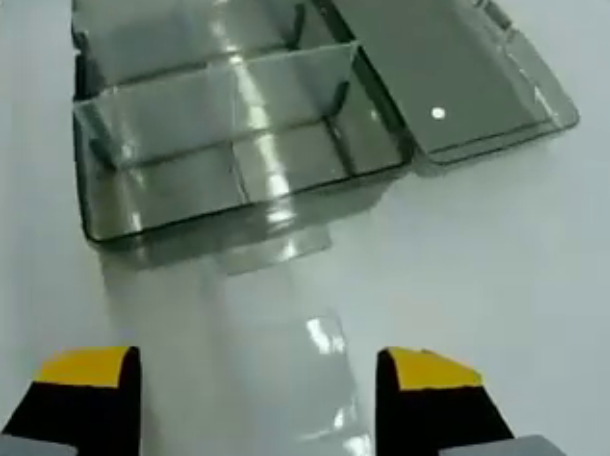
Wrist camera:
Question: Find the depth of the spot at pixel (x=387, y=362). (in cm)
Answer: 10.1

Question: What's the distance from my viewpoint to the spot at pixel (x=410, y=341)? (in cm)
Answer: 16.1

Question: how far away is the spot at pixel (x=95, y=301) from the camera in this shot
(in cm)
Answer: 15.0

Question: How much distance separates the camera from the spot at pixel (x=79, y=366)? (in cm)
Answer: 8.5

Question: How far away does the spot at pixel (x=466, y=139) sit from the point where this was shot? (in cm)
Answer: 16.6

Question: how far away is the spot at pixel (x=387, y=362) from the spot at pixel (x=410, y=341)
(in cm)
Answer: 6.5

